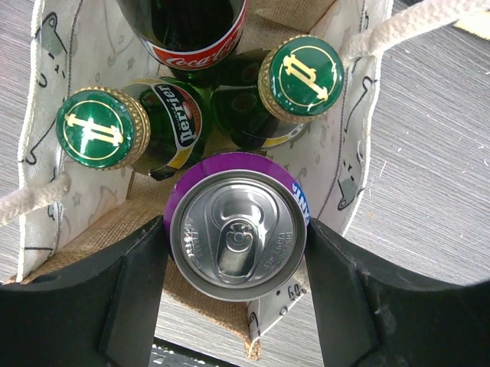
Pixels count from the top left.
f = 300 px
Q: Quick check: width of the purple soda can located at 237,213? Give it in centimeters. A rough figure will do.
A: It measures about 6 cm.
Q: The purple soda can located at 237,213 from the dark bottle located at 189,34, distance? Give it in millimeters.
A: Roughly 72 mm.
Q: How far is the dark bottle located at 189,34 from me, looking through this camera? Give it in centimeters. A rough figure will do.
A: That's 12 cm.
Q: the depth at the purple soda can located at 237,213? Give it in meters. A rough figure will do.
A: 0.12 m, roughly.
